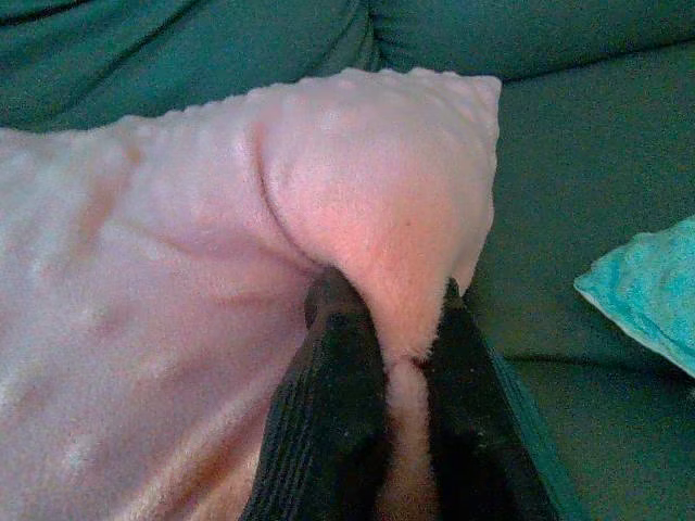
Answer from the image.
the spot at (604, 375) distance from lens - 23.6 centimeters
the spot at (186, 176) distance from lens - 11.8 centimeters
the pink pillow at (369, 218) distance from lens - 8.0 centimeters
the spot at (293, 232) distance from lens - 9.8 centimeters
